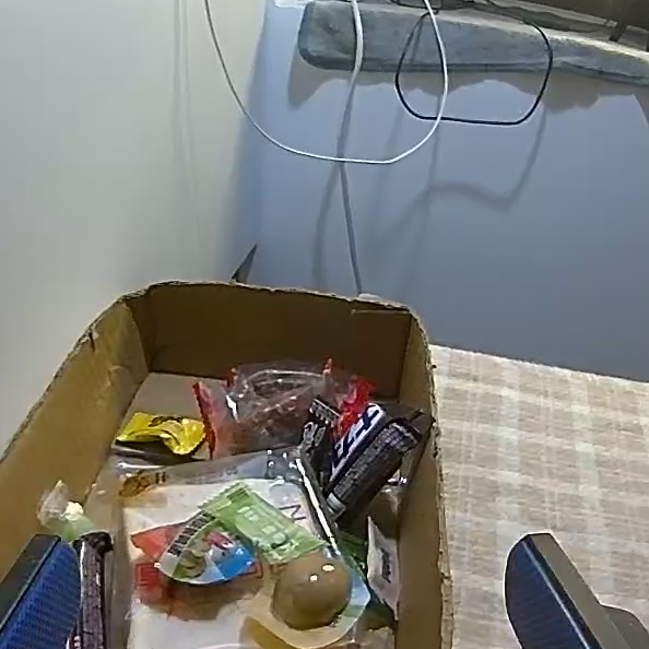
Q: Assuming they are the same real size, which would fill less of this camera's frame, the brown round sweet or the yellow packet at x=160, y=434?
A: the yellow packet
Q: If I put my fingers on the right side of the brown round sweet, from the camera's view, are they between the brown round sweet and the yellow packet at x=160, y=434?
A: no
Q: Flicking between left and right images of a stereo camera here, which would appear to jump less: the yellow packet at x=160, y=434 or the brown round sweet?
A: the yellow packet
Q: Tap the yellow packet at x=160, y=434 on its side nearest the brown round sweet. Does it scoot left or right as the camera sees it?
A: left
